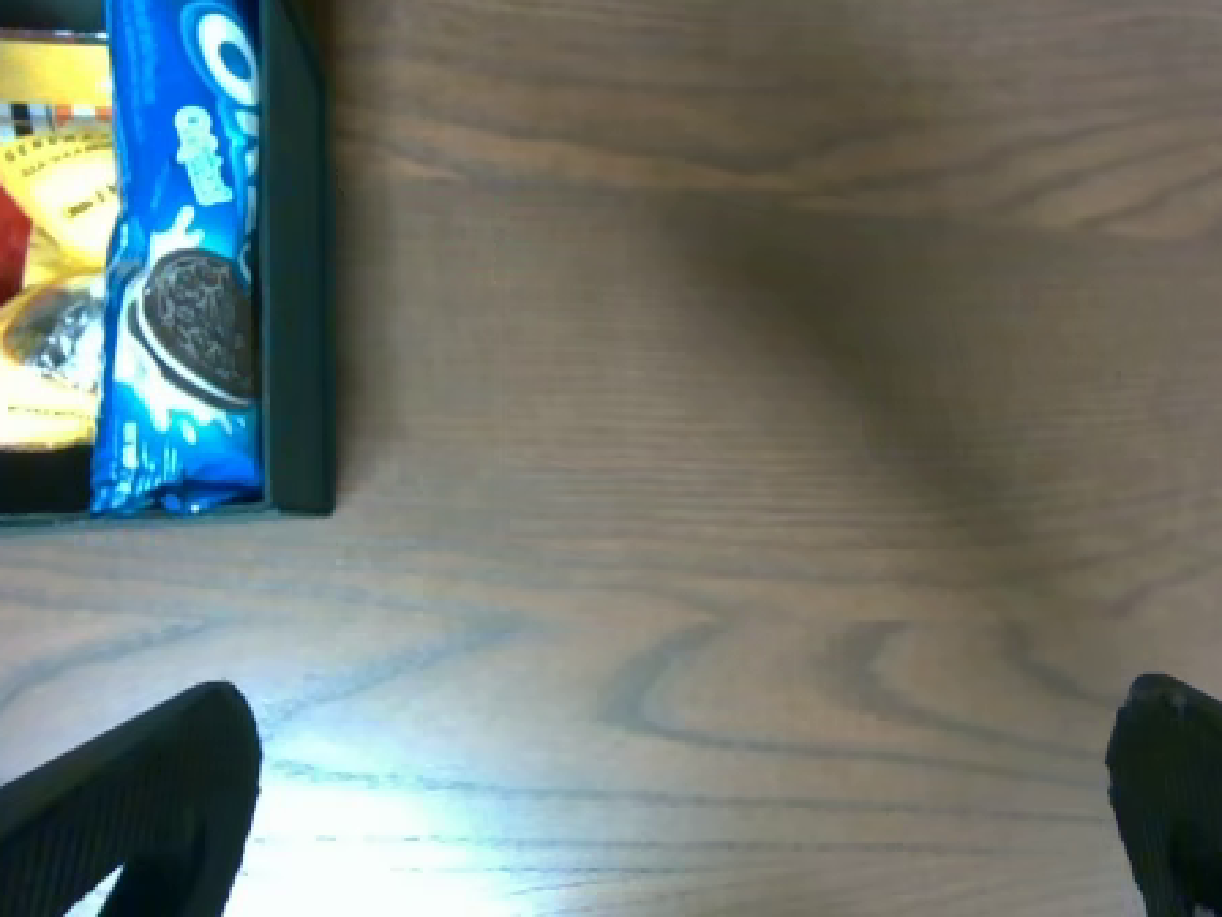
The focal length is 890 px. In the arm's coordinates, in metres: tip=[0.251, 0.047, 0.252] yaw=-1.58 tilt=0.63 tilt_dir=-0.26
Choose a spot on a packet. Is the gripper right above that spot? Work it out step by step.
Packet: at (178, 429)
Spot straight below the gripper: (561, 624)
Offset right in the picture ≈ -0.112 m
Offset up in the picture ≈ 0.057 m
Picture right, in the arm's axes = (cos(yaw), sin(yaw)) = (cos(-1.58), sin(-1.58)) = (-0.009, -1.000)
Picture up, in the arm's axes = (-sin(yaw), cos(yaw)) = (1.000, -0.009)
Move = offset right × picture right + offset up × picture up = -0.112 × (-0.009, -1.000) + 0.057 × (1.000, -0.009) = (0.058, 0.111) m
Goal = tip + move = (0.251, 0.047) + (0.058, 0.111) = (0.309, 0.158) m
Length of the move = √(0.058² + 0.111²) = 0.125 m
Lined up (within 0.02 m)? 0.125 ≥ 0.02, so no
